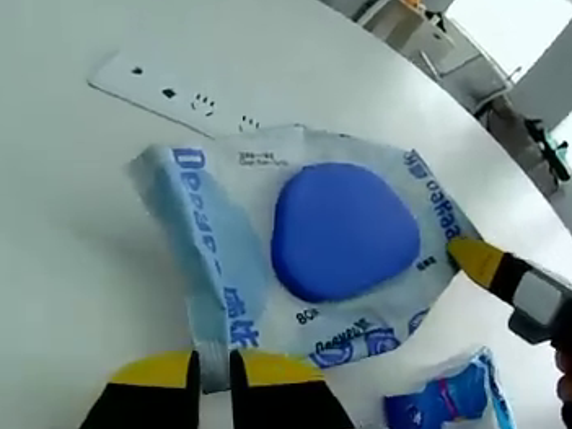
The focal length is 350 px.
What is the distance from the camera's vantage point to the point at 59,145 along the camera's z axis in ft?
0.571

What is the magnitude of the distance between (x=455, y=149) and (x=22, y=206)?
0.631 meters

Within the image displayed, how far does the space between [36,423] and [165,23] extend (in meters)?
0.360

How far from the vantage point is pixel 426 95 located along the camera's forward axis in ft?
2.171

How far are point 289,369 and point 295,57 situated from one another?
0.395 m

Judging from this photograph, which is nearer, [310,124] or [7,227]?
[7,227]

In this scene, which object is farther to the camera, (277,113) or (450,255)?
(277,113)

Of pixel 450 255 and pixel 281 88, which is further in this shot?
pixel 281 88

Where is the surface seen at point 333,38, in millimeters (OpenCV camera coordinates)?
(92, -300, 539)

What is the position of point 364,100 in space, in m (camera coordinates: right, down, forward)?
(0.111, -0.152, 0.445)

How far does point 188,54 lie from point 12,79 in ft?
0.546

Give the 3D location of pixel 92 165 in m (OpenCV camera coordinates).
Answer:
(-0.116, -0.029, 0.181)

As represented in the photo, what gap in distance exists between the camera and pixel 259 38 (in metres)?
0.389

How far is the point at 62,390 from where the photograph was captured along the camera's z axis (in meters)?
0.115

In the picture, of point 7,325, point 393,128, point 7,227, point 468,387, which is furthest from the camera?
point 393,128

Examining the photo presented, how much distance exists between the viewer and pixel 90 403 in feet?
0.394

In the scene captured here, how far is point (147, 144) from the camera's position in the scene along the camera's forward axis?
0.213 metres

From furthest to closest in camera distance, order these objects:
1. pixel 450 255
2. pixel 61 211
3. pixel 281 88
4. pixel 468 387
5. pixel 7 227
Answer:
pixel 281 88 > pixel 450 255 > pixel 468 387 > pixel 61 211 > pixel 7 227

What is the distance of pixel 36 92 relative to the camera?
18.1 cm

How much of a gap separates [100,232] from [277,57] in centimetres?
30.7

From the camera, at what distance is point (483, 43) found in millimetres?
2903

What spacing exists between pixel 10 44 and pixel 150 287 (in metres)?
0.230

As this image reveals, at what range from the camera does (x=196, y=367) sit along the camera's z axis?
0.099 meters
